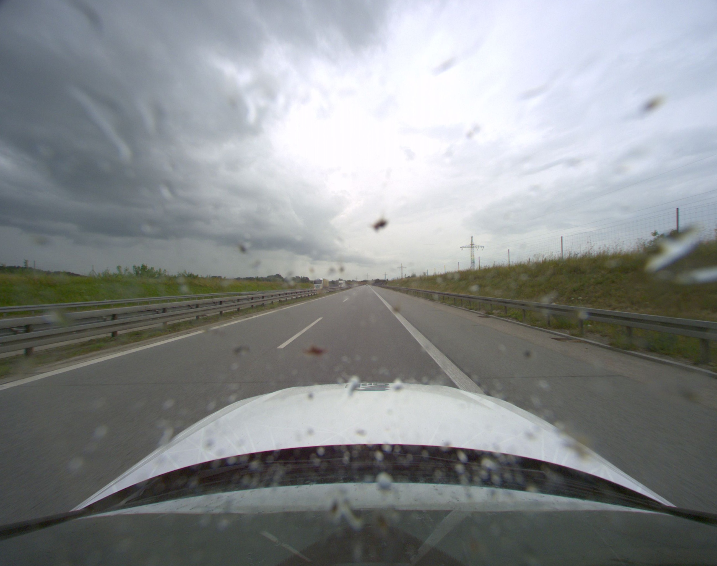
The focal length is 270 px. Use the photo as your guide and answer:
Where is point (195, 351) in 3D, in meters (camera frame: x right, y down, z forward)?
(-4.04, 1.67, 6.43)

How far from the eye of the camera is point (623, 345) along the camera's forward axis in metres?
5.90

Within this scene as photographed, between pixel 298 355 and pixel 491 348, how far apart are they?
435cm

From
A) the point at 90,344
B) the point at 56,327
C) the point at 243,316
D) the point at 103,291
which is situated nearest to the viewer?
the point at 56,327

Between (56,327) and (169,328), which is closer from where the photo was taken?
(56,327)

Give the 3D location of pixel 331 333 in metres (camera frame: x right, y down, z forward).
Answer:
(-1.01, 1.63, 8.54)

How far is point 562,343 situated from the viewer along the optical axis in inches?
259

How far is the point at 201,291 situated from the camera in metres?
39.5

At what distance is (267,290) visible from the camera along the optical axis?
218ft

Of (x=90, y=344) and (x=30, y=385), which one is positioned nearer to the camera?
(x=30, y=385)

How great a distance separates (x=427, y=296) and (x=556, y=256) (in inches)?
482

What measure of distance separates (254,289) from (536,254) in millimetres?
56284

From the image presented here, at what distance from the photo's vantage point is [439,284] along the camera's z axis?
3089 cm

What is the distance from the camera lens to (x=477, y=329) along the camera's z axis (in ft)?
27.9

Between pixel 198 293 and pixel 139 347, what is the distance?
35.7 metres

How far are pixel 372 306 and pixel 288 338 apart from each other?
10951mm

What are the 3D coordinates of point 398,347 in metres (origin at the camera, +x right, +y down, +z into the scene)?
(0.84, 1.58, 6.52)

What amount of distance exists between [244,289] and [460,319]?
53.1 metres

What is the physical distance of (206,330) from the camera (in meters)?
9.58

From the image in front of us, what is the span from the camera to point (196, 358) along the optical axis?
5754mm

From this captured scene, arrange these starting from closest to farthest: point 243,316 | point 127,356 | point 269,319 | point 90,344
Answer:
point 127,356 → point 90,344 → point 269,319 → point 243,316

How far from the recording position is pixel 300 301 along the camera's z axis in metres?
27.7

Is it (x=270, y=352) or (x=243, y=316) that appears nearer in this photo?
(x=270, y=352)
